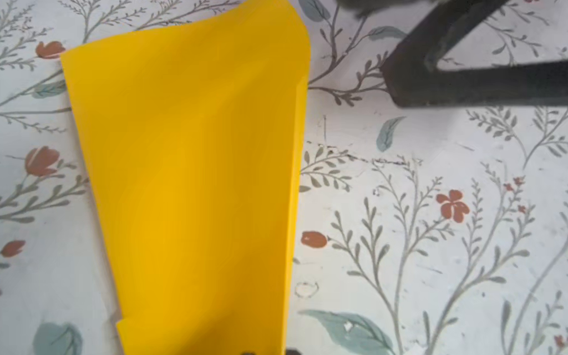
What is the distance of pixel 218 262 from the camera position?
0.123m

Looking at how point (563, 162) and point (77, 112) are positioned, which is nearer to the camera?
point (77, 112)

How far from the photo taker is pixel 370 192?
0.498ft

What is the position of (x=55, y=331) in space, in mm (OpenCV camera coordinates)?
(-67, 42, 110)

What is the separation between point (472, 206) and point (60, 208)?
0.518 ft

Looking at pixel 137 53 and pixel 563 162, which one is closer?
pixel 137 53

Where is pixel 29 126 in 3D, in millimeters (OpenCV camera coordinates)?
(-96, -18, 138)

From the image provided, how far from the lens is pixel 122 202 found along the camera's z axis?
0.126 m

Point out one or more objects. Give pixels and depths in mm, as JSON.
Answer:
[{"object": "paper plane", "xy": [193, 187], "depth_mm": 132}]

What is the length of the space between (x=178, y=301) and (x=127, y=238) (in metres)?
0.026

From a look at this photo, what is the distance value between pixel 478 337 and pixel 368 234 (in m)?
0.049

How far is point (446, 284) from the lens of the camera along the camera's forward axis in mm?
139

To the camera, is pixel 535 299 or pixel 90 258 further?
pixel 535 299

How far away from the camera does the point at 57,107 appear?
0.144 m

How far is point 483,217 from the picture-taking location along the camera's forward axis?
157 millimetres

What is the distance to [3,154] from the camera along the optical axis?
131 mm

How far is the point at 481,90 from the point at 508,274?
0.247ft

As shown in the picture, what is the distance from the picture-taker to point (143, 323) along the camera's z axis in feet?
0.370
